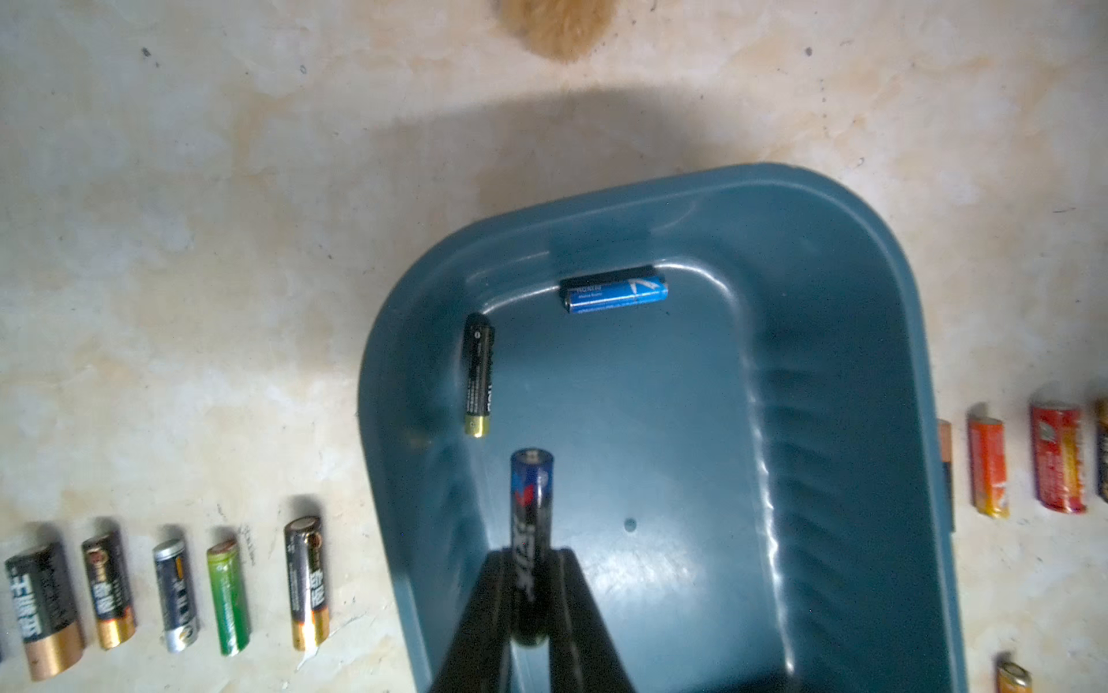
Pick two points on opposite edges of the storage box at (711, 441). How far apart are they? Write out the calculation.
Physical span ≈ 16.5 cm
Opposite edges: (368, 473), (936, 421)
Span in the image = √((936 - 368)² + (473 - 421)²) = 570 px
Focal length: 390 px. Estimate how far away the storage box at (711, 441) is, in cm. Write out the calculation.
Depth = focal length × physical span / span in the image = 390 × 16.5 / 570 = 11.3 cm
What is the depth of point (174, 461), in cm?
16.5
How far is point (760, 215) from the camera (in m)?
0.124
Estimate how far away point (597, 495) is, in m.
0.174
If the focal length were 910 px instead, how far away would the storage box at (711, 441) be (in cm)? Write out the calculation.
Depth = focal length × physical span / span in the image = 910 × 16.5 / 570 = 26.3 cm
